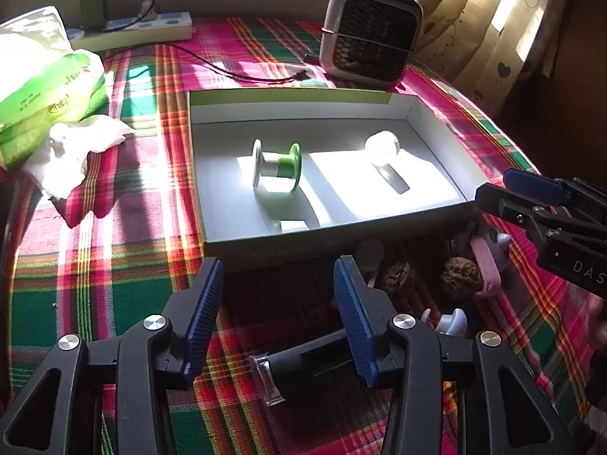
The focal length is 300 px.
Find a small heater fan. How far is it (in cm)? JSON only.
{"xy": [371, 30], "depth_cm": 30.9}
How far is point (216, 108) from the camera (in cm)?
24.8
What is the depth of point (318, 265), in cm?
18.3
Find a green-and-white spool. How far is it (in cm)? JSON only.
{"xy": [268, 165], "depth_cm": 20.0}
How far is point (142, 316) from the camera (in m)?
0.142
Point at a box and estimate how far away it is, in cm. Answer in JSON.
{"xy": [346, 200], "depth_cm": 22.1}
